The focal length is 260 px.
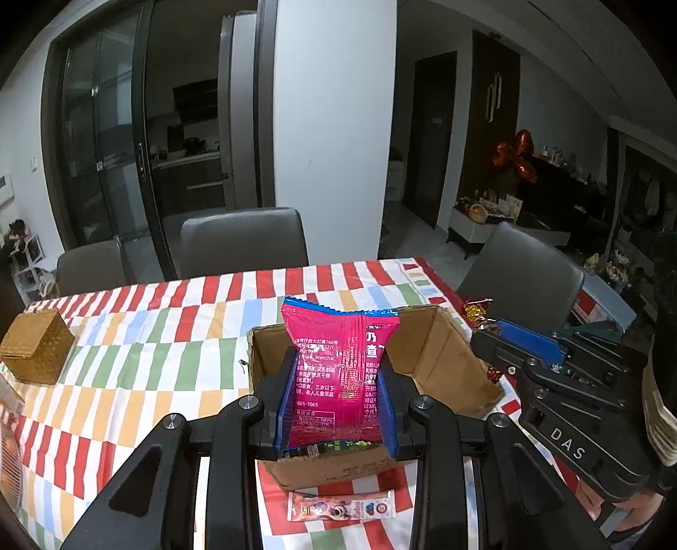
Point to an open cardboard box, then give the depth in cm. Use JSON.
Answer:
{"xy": [440, 364], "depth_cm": 31.7}

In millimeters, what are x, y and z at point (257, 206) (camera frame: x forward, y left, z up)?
(1372, 439, 459)

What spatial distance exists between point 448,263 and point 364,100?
162.4cm

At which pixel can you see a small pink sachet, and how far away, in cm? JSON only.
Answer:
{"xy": [341, 506], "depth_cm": 22.4}

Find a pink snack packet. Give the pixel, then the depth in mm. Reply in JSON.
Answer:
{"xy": [339, 368], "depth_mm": 111}

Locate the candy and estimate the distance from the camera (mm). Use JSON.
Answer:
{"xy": [476, 309], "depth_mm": 161}

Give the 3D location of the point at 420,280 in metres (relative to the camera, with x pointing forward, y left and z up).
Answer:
(0.623, -0.212, 0.019)

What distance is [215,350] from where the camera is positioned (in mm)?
422

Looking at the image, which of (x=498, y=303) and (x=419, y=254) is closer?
(x=498, y=303)

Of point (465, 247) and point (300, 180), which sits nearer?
point (300, 180)

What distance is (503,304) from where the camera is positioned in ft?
2.323

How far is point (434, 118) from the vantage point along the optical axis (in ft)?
7.777

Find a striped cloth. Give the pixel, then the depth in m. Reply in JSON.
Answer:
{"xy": [140, 351], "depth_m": 0.394}

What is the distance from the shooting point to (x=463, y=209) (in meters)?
2.196

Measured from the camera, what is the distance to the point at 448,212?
2476mm

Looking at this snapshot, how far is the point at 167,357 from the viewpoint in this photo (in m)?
0.395

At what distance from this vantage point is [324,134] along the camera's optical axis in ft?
3.667

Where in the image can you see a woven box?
(36, 345)

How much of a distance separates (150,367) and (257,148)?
3.699ft

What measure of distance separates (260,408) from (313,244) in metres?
1.435

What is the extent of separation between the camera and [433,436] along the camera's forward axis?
0.063 m

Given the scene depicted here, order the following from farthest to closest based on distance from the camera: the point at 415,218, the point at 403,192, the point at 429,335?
1. the point at 403,192
2. the point at 415,218
3. the point at 429,335

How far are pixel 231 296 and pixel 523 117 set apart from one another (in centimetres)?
311.3
